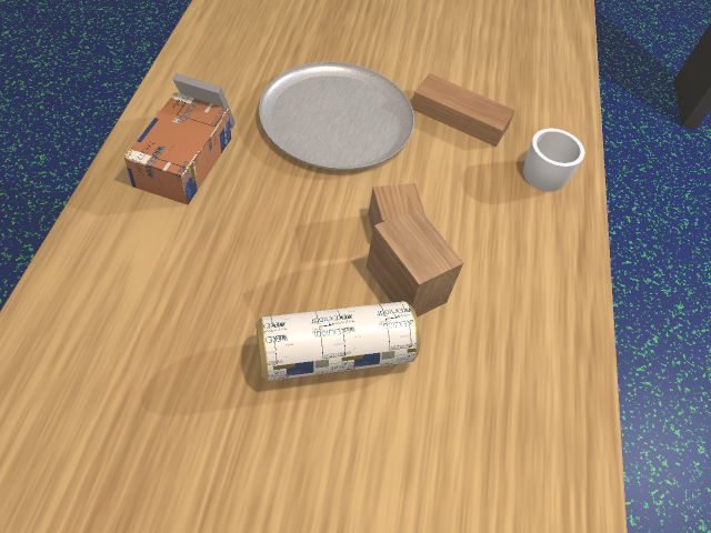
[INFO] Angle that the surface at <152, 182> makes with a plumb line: 0°
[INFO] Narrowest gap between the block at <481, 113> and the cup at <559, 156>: 4 cm
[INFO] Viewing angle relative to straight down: 35°
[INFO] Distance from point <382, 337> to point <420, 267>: 7 cm
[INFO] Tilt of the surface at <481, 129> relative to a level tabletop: 89°
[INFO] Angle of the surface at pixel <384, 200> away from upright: 90°
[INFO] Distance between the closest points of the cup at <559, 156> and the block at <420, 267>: 17 cm
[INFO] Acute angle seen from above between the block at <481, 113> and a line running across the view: 29°
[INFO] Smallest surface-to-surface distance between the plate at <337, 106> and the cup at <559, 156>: 13 cm
